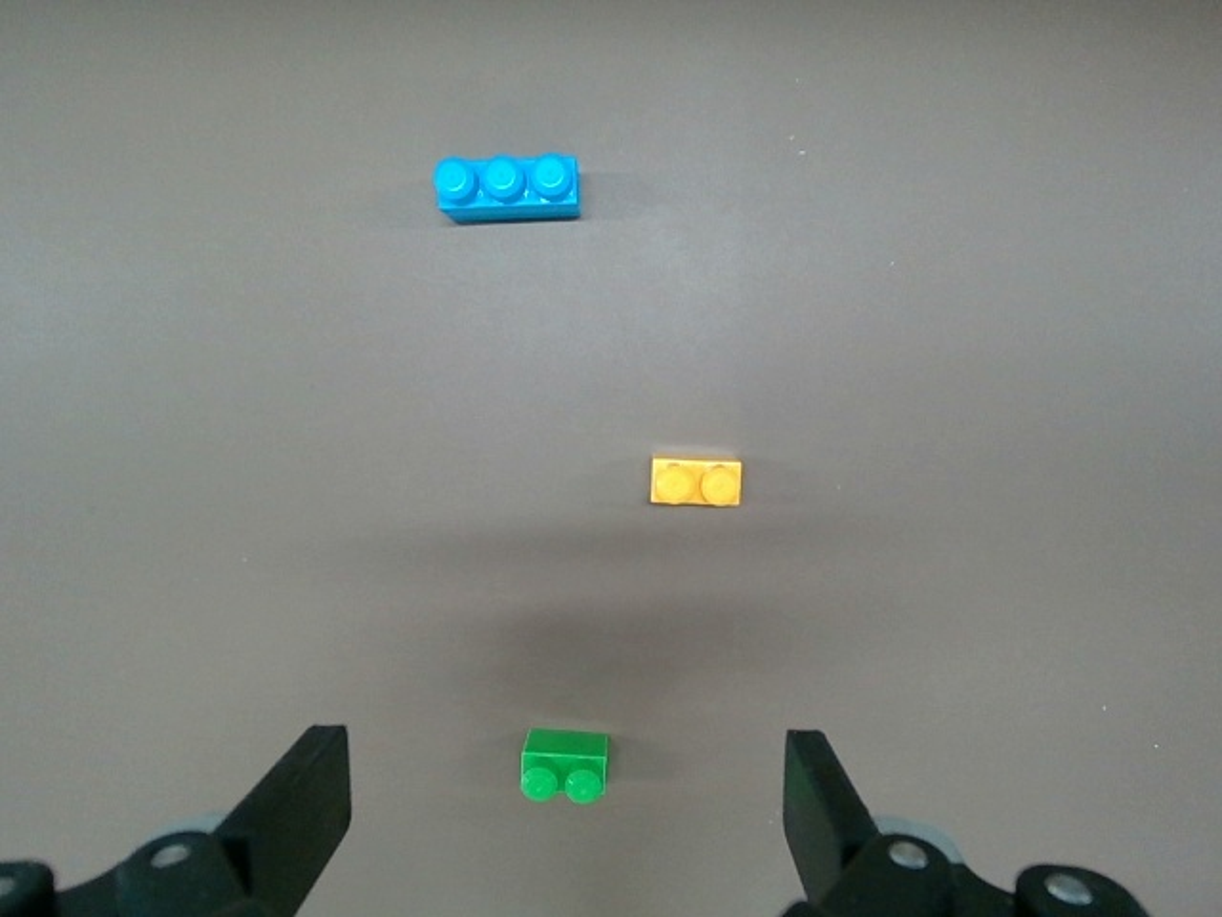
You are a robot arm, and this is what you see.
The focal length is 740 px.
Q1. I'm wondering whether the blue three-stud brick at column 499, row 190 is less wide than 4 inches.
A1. yes

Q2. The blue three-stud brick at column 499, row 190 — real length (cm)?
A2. It comes to about 9.3 centimetres.

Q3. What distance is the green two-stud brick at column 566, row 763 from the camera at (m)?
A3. Estimated at 0.547 metres.

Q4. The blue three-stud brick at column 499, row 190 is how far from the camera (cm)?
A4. Roughly 48.5 centimetres.

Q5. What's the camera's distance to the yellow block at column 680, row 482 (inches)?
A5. Close to 20.2 inches.

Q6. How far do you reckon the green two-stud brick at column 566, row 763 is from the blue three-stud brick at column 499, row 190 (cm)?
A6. Around 40.8 centimetres, point to point.

